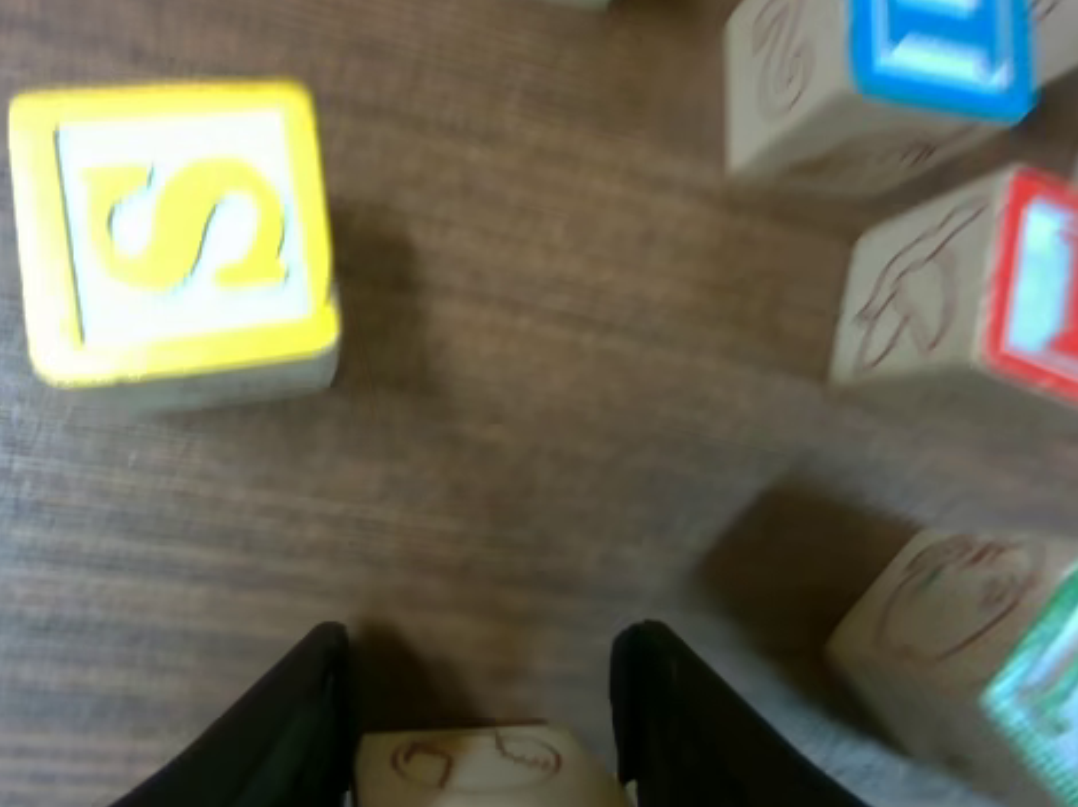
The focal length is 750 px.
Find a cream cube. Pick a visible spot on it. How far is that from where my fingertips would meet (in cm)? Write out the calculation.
Where the fingertips would meet: pixel (490, 662), depth ≈ 9.5 cm
Cream cube: pixel (1008, 283), depth ≈ 10.0 cm
Forward = object depth − fingertip depth = 10.0 − 9.5 = 0.5 cm
Right of the fingertips ≈ 7.0 cm
Down from the fingertips ≈ -4.9 cm
Total distance = √(forward² + right² + down²) = √(0.5² + 7.0² + (-4.9)²) = 8.6 cm
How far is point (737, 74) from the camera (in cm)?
12.5
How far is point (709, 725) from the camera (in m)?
0.066
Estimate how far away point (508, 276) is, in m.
0.117
